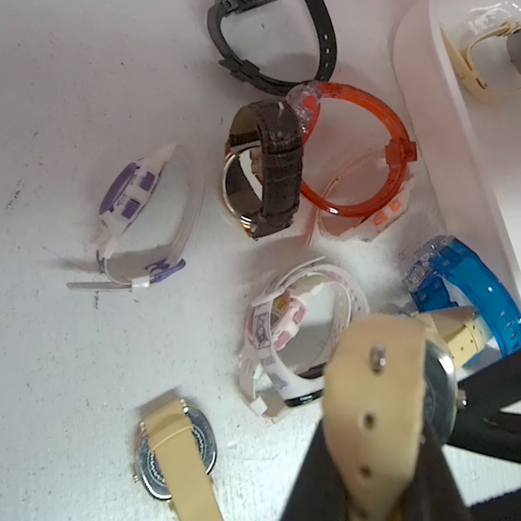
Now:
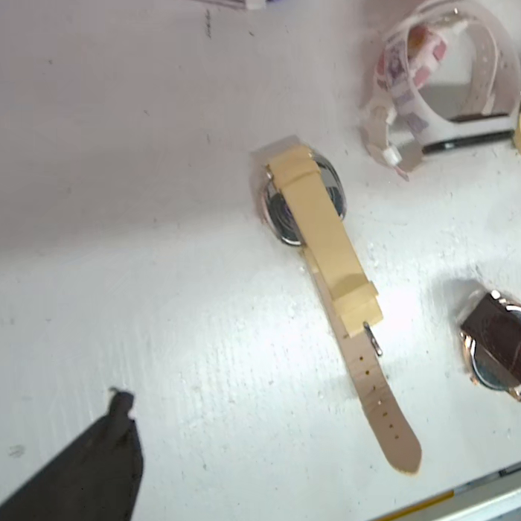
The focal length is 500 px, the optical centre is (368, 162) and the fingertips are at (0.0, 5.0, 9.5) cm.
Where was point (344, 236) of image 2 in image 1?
[211, 492]
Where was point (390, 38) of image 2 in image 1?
[258, 306]
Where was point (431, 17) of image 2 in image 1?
[292, 285]
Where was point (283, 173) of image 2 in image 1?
[157, 434]
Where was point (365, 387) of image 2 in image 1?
out of view
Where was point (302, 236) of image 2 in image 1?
[171, 494]
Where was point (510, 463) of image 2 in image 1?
out of view
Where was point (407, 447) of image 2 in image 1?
out of view
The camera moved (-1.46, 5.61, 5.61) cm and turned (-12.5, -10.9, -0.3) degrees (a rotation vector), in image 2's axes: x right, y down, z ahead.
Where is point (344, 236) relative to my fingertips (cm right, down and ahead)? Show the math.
Match in image 1: (211, 492)
Lens distortion: small, but non-square pixels can throw off triangulation
Depth by eye ≈ 18.8 cm
Right of the camera ≈ -0.9 cm
Down from the camera ≈ 2.6 cm
From the fingertips = (right, down, depth) - fingertips = (-0.9, 2.6, 18.8) - (0.0, 5.0, 9.5) = (-0.9, -2.4, 9.3) cm
Between the fingers? no
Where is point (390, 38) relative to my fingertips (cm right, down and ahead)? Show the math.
Match in image 1: (258, 306)
Lens distortion: small, but non-square pixels can throw off triangulation
Depth by eye ≈ 19.7 cm
Right of the camera ≈ 0.9 cm
Down from the camera ≈ -4.6 cm
From the fingertips = (right, down, depth) - fingertips = (0.9, -4.6, 19.7) - (0.0, 5.0, 9.5) = (0.9, -9.6, 10.2) cm
Between the fingers? no
